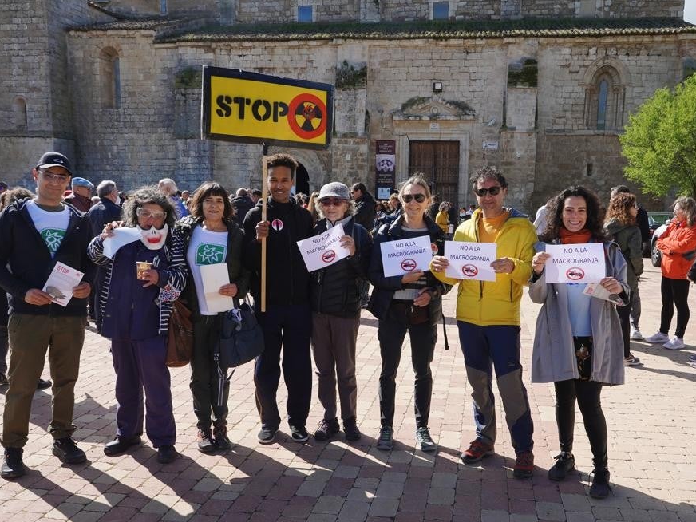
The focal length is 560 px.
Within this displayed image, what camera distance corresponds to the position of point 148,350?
13.2ft

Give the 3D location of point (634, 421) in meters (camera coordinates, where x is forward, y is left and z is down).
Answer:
(4.67, -2.49, 1.40)

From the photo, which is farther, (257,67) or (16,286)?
(257,67)

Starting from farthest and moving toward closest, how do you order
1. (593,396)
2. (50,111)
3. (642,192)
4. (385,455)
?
(50,111), (642,192), (385,455), (593,396)

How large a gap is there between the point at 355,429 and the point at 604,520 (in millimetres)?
1918

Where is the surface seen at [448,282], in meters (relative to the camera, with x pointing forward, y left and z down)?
(3.96, -0.73, 0.15)

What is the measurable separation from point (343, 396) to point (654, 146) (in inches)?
715

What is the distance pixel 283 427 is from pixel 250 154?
20.4m

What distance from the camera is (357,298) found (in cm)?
428

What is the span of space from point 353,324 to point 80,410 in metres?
2.73

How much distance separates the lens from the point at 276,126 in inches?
186

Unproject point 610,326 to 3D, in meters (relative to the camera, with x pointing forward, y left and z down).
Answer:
(3.42, -1.67, 0.41)

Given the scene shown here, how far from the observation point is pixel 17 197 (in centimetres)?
479

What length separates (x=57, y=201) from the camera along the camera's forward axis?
13.2 ft

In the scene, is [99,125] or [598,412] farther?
[99,125]

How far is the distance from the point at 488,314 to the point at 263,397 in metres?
1.89

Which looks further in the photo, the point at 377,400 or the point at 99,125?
the point at 99,125

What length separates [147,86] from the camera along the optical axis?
80.8 ft

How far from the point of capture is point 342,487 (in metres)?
3.69

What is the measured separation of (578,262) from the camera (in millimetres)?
3324

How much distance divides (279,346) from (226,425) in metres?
0.73

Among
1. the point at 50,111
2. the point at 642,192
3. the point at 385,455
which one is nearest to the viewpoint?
the point at 385,455

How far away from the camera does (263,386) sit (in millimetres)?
4397
